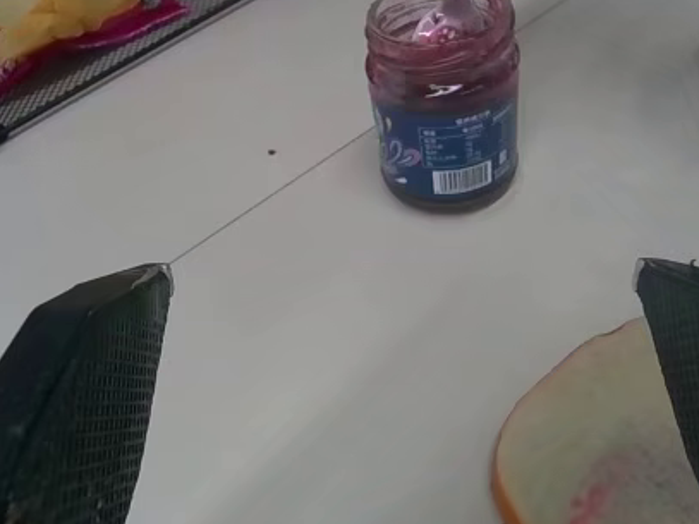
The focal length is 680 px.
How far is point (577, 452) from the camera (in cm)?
19.1
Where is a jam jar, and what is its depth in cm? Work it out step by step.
Pixel: (443, 97)
Endpoints: (371, 93), (517, 93)
Size in pixels = 517 - 371 = 146 px
Physical size ~ 5.4 cm
Depth = focal length * physical size / size in pixels = 680 * 5.4 / 146 = 25.2 cm
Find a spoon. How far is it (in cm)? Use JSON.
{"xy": [447, 23], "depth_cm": 24.1}
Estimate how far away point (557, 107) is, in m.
0.318
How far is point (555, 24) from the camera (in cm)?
36.6
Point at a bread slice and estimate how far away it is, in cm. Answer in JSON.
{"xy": [596, 488], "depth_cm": 18.4}
